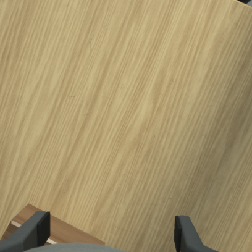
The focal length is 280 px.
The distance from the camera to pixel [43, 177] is 22.1cm.
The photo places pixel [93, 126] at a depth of 21.7cm.
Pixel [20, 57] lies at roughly 21.5cm from the camera.
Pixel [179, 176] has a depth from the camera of 21.9cm.
